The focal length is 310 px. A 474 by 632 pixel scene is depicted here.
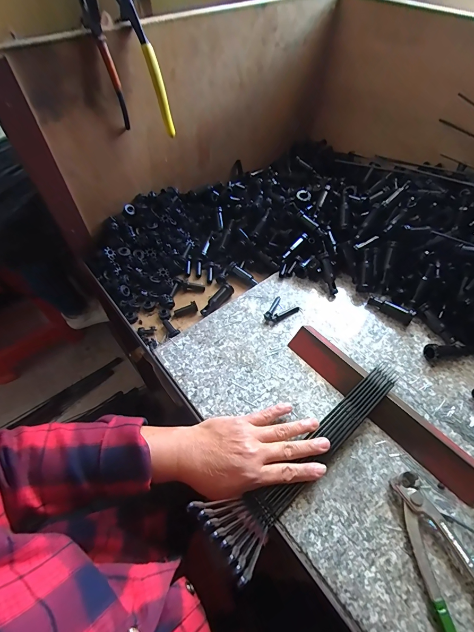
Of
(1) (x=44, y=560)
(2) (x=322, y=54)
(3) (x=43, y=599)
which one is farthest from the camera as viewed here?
(2) (x=322, y=54)

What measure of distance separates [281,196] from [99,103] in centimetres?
31.2

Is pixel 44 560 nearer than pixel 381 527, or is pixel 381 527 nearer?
pixel 44 560

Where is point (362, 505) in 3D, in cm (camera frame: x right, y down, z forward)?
(13.4, 20.2, 32.3)

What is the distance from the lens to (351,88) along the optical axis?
2.084 ft

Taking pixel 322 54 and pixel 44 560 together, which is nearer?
pixel 44 560

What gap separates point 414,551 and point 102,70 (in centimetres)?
66.1

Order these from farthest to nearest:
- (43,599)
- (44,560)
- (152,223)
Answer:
(152,223) > (44,560) > (43,599)

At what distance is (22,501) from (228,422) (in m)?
0.21

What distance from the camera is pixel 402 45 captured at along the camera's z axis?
531 mm

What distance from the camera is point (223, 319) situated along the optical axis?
18.19 inches

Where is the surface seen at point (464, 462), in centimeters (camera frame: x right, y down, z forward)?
(24.5, 15.8, 32.8)

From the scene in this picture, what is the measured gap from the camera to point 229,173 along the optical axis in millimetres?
664

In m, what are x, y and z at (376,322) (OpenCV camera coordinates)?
(0.212, 0.011, 0.467)

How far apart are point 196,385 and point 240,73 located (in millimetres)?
529

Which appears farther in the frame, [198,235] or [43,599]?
[198,235]

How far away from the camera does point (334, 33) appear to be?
587mm

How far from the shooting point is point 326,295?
50.0 centimetres

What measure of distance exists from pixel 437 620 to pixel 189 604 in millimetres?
223

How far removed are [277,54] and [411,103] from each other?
26.2 cm

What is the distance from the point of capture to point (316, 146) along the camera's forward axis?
72.2 centimetres

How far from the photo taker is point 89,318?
4.137 feet

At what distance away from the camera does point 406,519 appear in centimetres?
31.2
